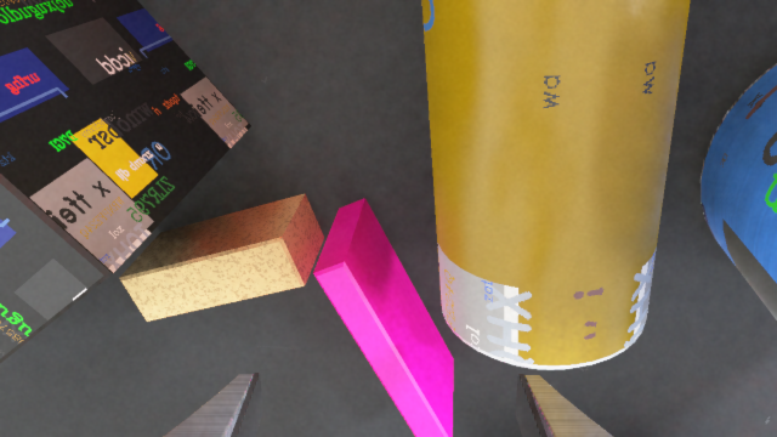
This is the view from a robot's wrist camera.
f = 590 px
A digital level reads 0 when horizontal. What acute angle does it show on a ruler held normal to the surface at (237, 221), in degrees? 0 degrees
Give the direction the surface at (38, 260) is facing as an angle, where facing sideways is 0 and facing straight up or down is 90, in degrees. 90 degrees
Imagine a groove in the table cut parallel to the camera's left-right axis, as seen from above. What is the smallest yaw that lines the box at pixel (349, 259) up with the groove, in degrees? 64 degrees
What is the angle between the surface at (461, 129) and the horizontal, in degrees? 45 degrees
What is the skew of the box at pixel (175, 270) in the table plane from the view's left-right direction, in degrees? 19 degrees
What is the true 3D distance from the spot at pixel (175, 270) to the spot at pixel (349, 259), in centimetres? 5 centimeters
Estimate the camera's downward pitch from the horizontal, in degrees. 61 degrees
